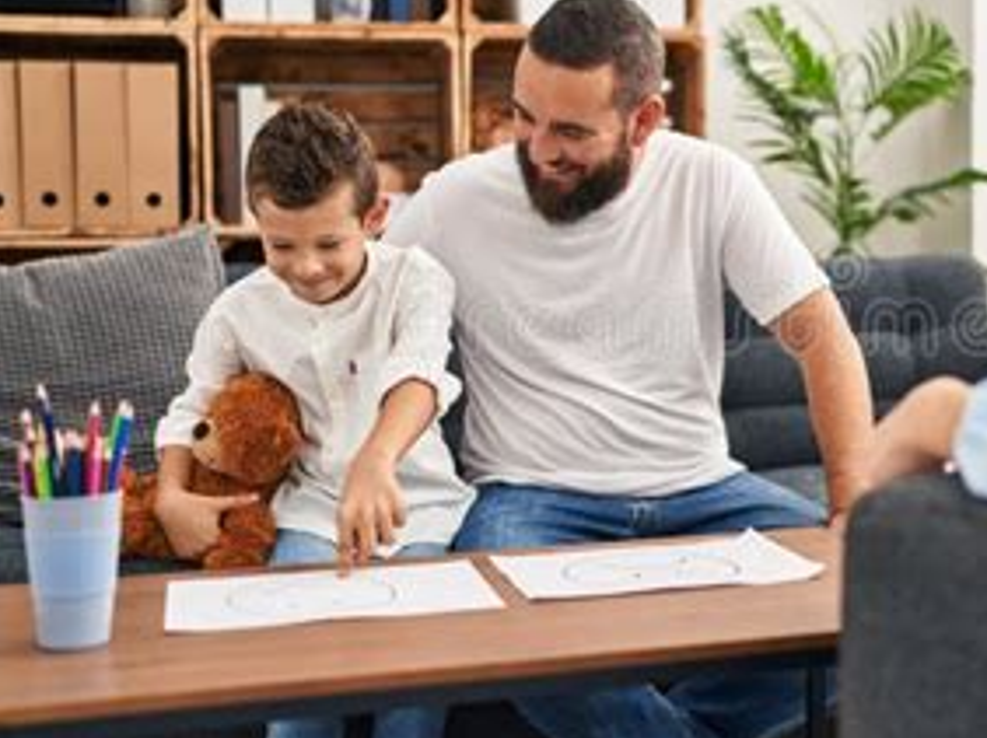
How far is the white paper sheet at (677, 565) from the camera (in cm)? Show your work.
Opposite edges: (508, 582), (813, 559)
Actual size ≈ 27.8 cm
Size in pixels = √((813 - 508)² + (582 - 559)²) = 306 px
Focal length ≈ 1540 px
Distance = focal length × actual size / size in pixels = 1540 × 27.8 / 306 = 139.9 cm
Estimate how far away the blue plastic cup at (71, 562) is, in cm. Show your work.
Opposite edges: (69, 497), (78, 651)
Actual size ≈ 11.5 cm
Size in pixels = √((78 - 69)² + (651 - 497)²) = 154 px
Distance = focal length × actual size / size in pixels = 1540 × 11.5 / 154 = 115.0 cm
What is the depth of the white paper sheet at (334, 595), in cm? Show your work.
Opposite edges: (164, 608), (490, 582)
Actual size ≈ 27.6 cm
Size in pixels = √((490 - 164)² + (608 - 582)²) = 327 px
Distance = focal length × actual size / size in pixels = 1540 × 27.6 / 327 = 130.0 cm
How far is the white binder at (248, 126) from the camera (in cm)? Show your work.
Opposite edges: (247, 84), (251, 226)
Actual size ≈ 31.3 cm
Size in pixels = √((251 - 247)² + (226 - 84)²) = 142 px
Distance = focal length × actual size / size in pixels = 1540 × 31.3 / 142 = 339.5 cm
